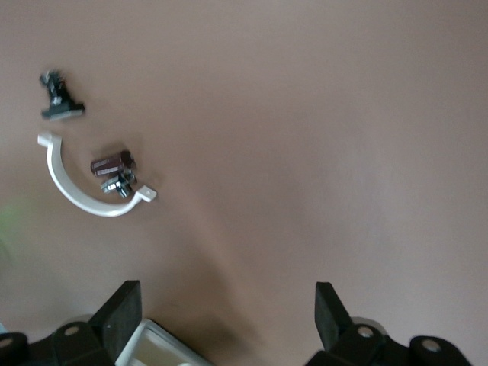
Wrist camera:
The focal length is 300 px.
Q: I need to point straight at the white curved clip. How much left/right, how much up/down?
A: left by 30.0 centimetres, then up by 10.7 centimetres
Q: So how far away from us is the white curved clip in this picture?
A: around 45.9 centimetres
